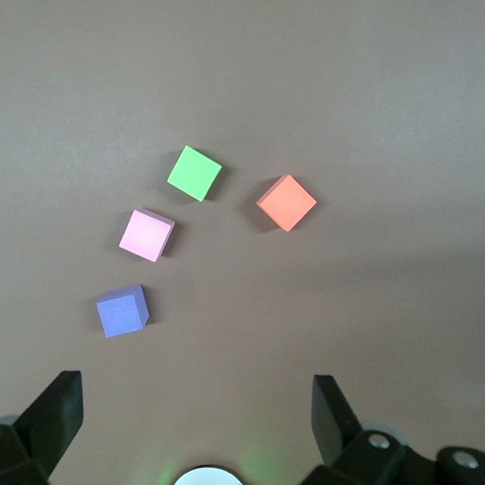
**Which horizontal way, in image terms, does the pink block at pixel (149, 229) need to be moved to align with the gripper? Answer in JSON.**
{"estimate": "right"}

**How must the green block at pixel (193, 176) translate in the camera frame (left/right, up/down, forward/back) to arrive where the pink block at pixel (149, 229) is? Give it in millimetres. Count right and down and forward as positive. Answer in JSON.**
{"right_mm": -68, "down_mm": 78, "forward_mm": 15}

